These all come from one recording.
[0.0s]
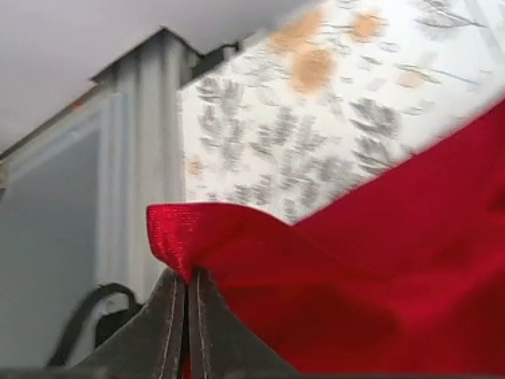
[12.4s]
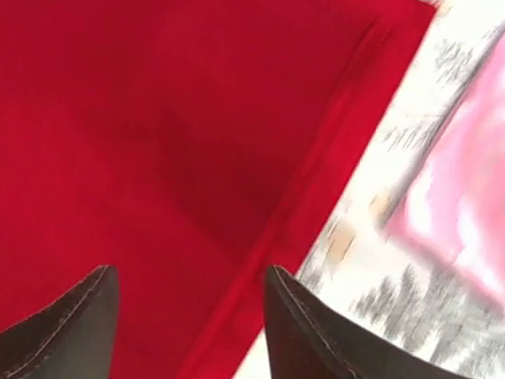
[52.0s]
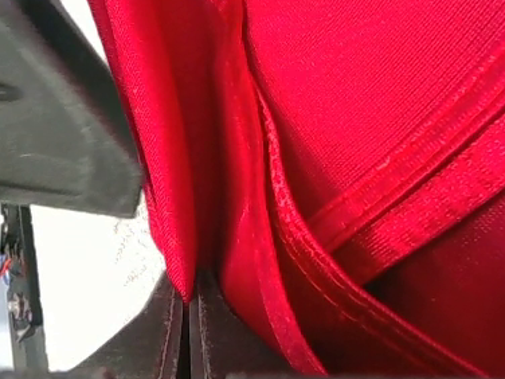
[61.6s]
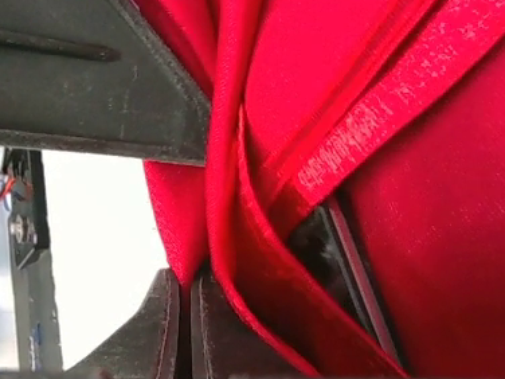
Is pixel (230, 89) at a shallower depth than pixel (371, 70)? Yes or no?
no

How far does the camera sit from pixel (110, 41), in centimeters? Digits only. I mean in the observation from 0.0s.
42.1

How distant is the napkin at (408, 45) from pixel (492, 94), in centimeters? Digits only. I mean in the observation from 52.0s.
2.0

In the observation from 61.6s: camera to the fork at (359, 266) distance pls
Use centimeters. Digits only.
10.6

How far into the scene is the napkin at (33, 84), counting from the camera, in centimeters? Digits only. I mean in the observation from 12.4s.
26.4

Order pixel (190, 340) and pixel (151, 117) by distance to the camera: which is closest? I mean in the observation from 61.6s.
pixel (190, 340)

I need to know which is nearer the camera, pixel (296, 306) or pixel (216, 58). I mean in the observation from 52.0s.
pixel (296, 306)

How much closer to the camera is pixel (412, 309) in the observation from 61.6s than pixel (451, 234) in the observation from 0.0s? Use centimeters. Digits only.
13.4

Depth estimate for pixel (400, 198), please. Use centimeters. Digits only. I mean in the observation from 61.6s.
9.9

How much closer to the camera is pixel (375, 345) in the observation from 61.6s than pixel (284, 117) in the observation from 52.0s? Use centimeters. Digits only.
2.2

